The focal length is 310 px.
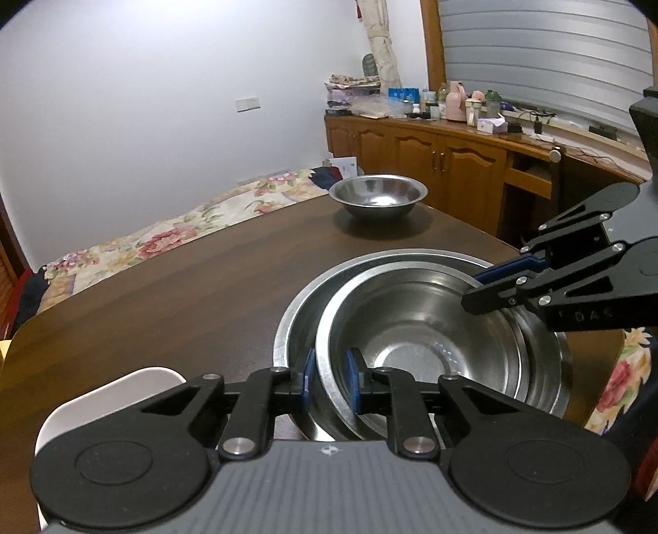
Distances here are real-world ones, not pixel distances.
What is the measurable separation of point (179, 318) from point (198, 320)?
0.084ft

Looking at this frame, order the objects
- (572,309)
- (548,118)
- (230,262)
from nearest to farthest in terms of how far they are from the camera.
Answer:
(572,309) < (230,262) < (548,118)

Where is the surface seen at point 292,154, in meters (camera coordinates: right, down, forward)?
(-0.307, -1.005, 2.189)

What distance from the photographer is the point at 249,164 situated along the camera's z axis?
206.1 centimetres

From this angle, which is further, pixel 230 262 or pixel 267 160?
pixel 267 160

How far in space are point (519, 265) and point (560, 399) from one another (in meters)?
0.091

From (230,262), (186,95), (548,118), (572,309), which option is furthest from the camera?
(186,95)

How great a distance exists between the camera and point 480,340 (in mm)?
186

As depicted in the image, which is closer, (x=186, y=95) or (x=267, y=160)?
(x=186, y=95)

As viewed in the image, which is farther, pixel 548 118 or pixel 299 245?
pixel 548 118

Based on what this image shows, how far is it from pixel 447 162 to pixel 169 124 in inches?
68.53

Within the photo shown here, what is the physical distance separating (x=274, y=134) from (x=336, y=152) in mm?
495

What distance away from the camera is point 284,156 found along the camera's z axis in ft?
7.109

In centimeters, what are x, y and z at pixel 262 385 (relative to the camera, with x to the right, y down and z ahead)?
(-2.2, 3.2, 9.3)

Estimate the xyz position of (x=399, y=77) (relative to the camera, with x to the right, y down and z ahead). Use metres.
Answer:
(0.483, -1.486, 1.787)

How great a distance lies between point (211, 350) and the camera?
0.798 feet

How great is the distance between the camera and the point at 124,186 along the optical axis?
1.647m

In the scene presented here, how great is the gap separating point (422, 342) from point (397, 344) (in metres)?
0.018

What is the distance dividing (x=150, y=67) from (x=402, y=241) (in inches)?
82.89

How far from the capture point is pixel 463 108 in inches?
53.09

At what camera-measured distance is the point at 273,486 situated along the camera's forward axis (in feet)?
0.158

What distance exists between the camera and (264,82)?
1.795 meters

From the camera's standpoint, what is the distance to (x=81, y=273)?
36.36 inches
